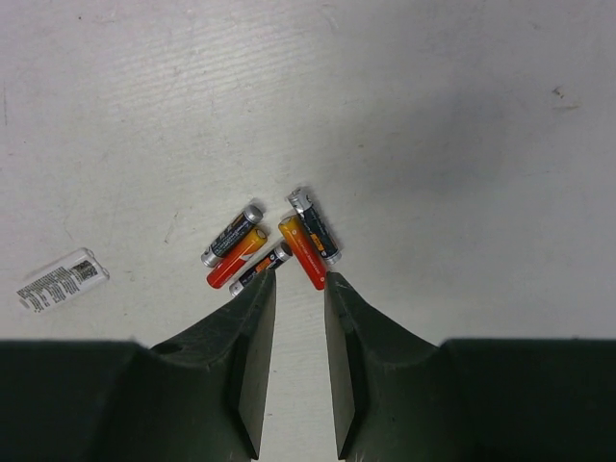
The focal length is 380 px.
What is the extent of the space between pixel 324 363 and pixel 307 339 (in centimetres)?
2.2

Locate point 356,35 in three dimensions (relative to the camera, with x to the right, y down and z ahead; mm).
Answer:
(22, -83, 161)

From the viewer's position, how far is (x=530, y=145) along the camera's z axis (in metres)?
0.174

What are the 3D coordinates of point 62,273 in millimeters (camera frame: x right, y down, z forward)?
(-146, 26, 224)

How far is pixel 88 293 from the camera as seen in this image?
233 mm

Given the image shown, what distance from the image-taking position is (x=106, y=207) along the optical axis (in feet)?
0.676

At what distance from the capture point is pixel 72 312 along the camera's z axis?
24.0 cm

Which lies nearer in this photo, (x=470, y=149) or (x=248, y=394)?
(x=248, y=394)

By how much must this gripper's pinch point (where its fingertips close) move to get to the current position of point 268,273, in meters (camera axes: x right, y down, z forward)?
(-0.011, -0.003, -0.012)

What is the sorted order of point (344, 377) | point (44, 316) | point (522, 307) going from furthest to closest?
1. point (44, 316)
2. point (522, 307)
3. point (344, 377)

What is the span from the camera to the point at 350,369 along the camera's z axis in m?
0.067

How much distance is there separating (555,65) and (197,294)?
0.696ft

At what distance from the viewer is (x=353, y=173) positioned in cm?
18.7

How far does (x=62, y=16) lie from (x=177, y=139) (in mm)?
71

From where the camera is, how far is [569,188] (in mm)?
180

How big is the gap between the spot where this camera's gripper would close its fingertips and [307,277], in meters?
0.065

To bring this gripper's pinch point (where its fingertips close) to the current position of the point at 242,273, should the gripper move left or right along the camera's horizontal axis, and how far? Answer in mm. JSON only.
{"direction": "left", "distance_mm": 33}

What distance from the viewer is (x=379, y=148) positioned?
0.180 metres

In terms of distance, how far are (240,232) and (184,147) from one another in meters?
0.051

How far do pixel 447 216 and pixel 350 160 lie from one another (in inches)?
2.24

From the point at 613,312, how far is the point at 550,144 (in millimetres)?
108

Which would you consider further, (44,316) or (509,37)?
(44,316)

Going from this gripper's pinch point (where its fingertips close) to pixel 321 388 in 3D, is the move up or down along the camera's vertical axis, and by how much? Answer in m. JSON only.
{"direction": "down", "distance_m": 0.086}

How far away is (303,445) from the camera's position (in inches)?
10.82

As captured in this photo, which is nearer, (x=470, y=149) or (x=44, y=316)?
(x=470, y=149)

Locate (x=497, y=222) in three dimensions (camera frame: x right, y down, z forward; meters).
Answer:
(0.097, -0.003, 0.191)

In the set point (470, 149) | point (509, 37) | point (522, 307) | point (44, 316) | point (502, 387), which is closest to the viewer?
point (502, 387)
